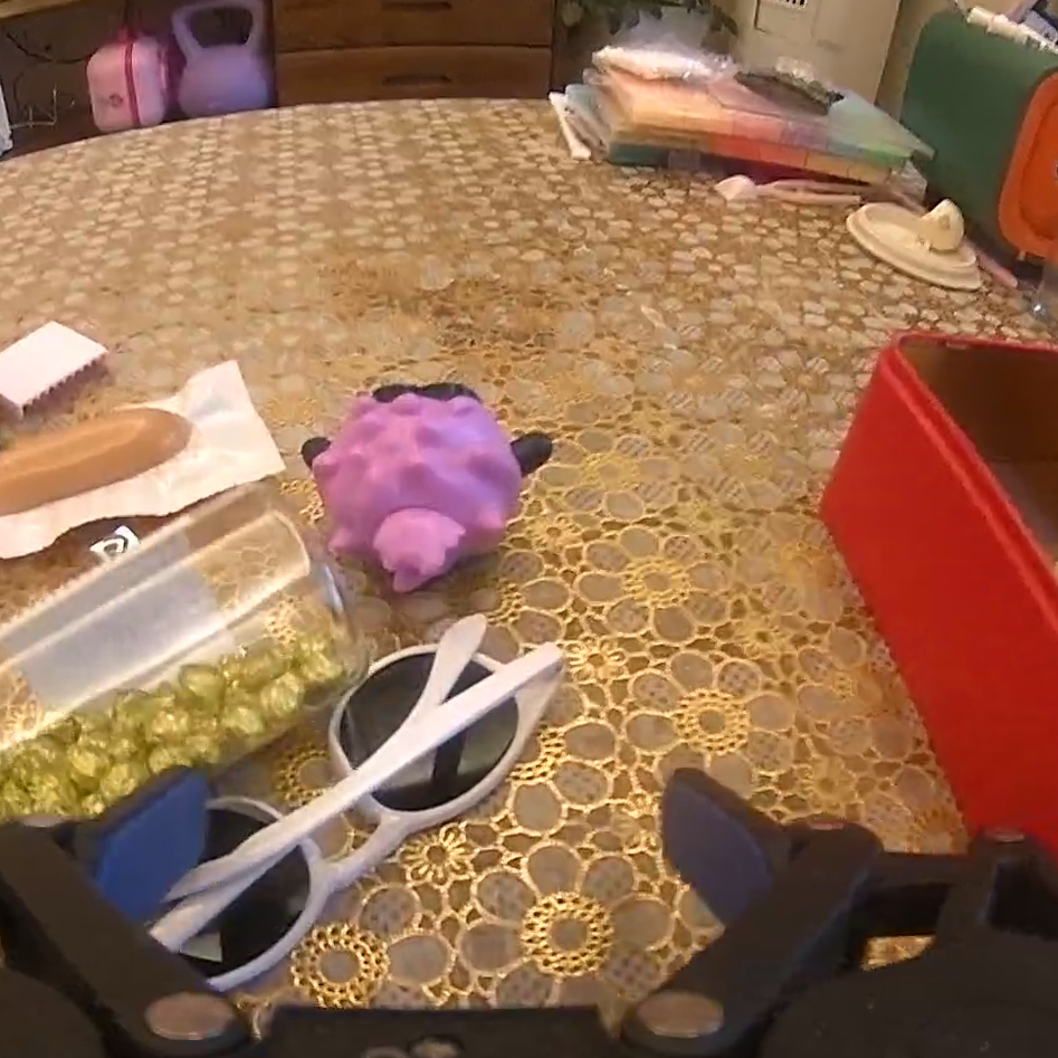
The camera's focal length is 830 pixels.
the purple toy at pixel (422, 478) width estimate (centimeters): 4.8
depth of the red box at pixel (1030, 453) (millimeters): 245
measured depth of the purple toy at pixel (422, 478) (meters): 0.191
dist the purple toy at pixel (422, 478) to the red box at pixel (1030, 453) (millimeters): 226
